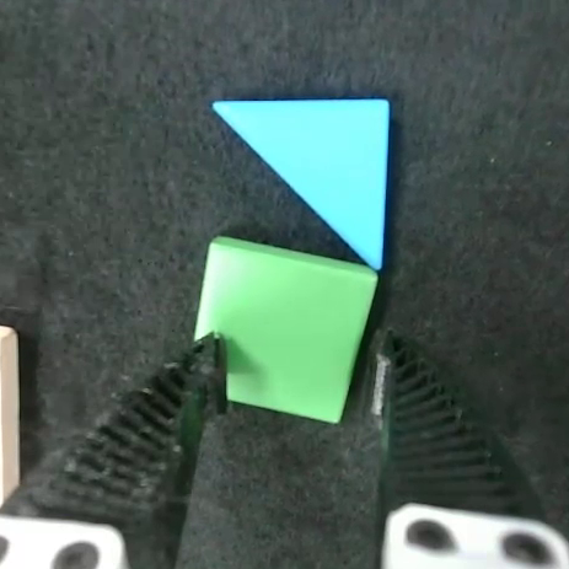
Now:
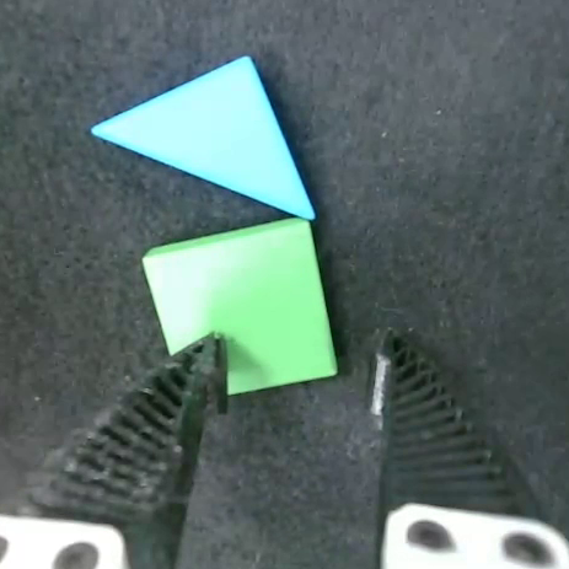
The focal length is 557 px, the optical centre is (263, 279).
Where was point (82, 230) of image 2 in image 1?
[182, 231]
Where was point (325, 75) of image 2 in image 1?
[441, 97]
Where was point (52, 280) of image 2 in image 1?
[144, 279]
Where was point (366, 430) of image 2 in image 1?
hidden
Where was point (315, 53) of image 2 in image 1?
[434, 74]
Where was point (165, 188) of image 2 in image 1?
[268, 196]
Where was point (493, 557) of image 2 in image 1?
on the gripper
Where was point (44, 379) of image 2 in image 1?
[124, 377]
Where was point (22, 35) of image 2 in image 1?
[145, 32]
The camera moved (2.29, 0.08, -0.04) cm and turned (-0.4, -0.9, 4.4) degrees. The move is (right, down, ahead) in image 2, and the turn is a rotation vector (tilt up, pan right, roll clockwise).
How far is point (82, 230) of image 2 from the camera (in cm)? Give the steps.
Same point in image 1: (182, 231)
Lens distortion: small
Corrected for the turn = (182, 231) rotated by (0.4, 0.9, -4.4) degrees = (187, 233)
Parallax in x = 187 - 82 = 105 px
Pixels from centre = 187 - 263 = -76 px
Depth = (focal length * move right - pixels from centre * move ahead) / parallax = (557 * 2.29 - (-76) * (-0.04)) / 105 = (1275.53 - 3.04) / 105 = 1272.49 / 105 = 12.1 cm
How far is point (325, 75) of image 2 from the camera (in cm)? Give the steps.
Same point in image 1: (441, 97)
Lens distortion: small
Corrected for the turn = (441, 97) rotated by (0.4, 0.9, -4.4) degrees = (436, 78)
Parallax in x = 436 - 325 = 111 px
Pixels from centre = 436 - 263 = 173 px
Depth = (focal length * move right - pixels from centre * move ahead) / parallax = (557 * 2.29 - 173 * (-0.04)) / 111 = (1275.53 - (-6.92)) / 111 = 1282.45 / 111 = 11.6 cm
